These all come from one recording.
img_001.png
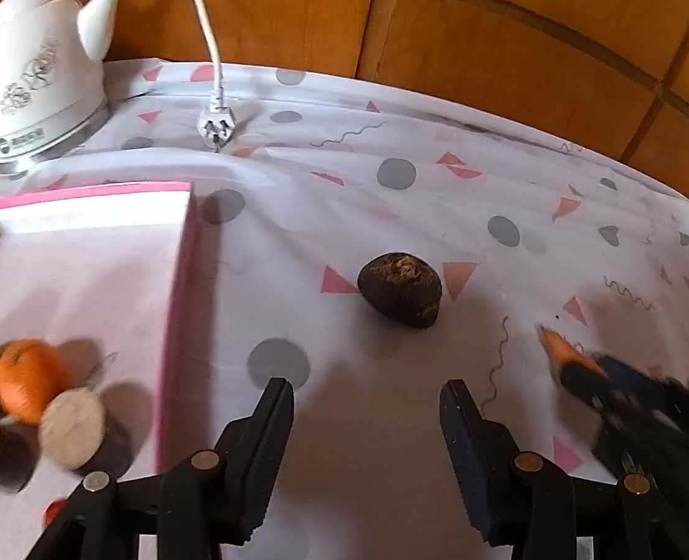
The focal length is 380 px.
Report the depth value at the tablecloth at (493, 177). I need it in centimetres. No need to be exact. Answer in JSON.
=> {"answer_cm": 29}
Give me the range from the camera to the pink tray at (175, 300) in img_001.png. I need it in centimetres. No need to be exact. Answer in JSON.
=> {"answer_cm": 17}
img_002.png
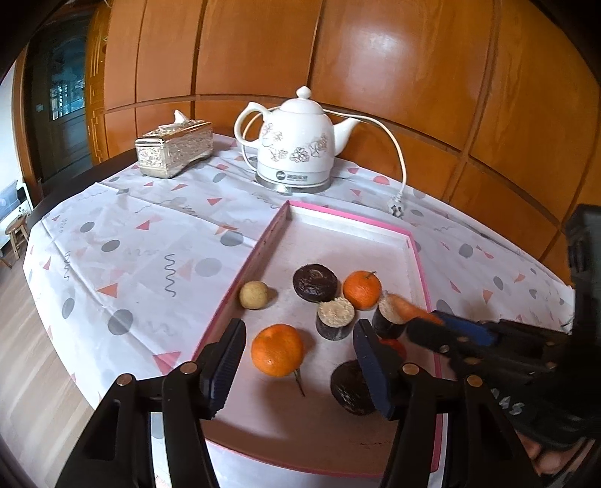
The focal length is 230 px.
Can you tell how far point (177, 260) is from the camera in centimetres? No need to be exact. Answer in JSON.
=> {"answer_cm": 25}
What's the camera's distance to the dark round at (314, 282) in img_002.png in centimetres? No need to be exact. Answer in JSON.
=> {"answer_cm": 22}
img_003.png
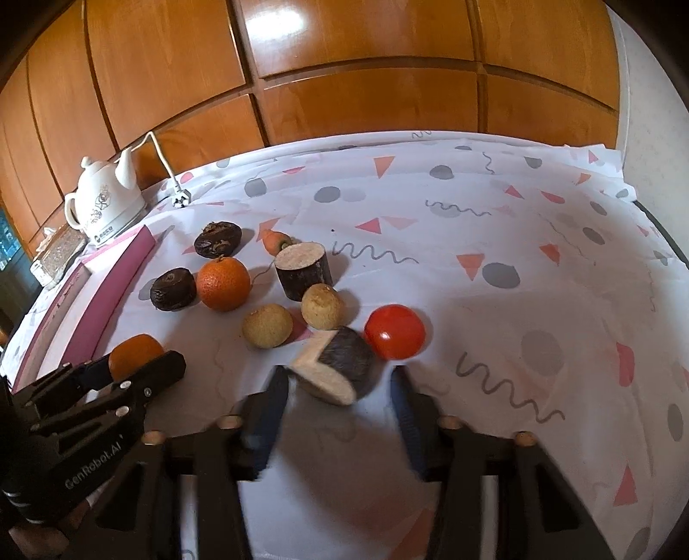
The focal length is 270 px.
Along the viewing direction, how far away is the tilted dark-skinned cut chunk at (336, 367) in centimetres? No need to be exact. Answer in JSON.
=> {"answer_cm": 11}
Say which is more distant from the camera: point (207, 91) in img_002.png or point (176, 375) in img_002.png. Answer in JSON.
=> {"answer": "point (207, 91) in img_002.png"}
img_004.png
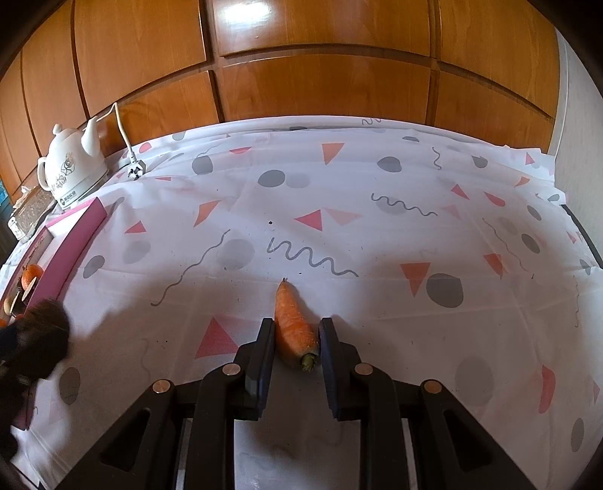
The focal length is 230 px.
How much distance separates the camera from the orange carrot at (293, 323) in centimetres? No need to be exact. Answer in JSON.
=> {"answer_cm": 12}
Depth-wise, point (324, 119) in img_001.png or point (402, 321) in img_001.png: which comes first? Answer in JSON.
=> {"answer": "point (402, 321) in img_001.png"}
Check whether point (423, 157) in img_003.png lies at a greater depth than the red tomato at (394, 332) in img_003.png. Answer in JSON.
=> {"answer": true}
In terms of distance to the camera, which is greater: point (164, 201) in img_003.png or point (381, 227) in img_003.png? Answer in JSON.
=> {"answer": "point (164, 201) in img_003.png"}
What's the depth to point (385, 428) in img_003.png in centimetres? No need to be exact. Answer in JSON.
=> {"answer_cm": 11}
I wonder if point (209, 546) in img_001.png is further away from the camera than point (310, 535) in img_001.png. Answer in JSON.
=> {"answer": false}
